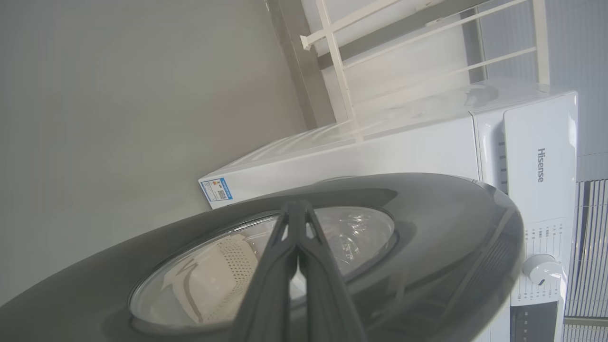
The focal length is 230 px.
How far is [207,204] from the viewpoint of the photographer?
2.004 feet

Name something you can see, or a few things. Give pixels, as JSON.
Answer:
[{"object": "washing machine door", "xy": [451, 228]}]

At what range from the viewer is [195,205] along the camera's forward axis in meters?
0.570
